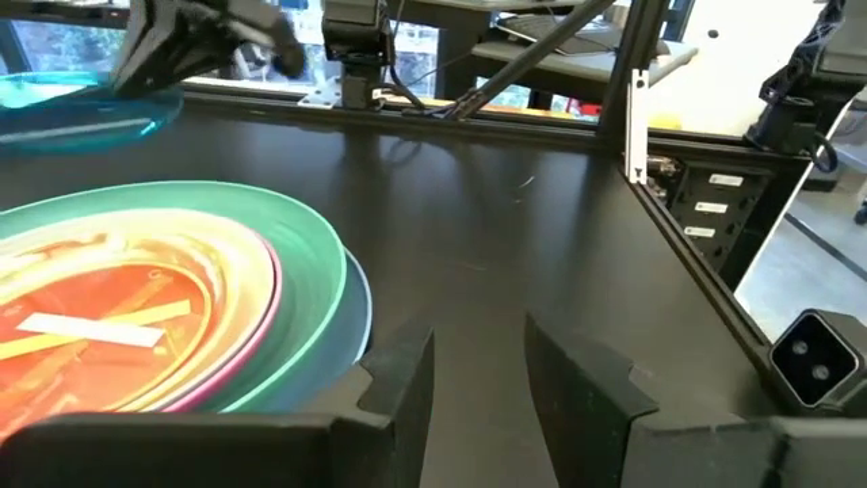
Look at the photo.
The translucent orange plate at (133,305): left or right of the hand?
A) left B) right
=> A
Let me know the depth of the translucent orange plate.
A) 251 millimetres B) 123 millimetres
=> A
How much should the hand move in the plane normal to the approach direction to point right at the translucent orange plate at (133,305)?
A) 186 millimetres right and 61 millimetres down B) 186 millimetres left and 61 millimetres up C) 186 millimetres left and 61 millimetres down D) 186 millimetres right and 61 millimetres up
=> C
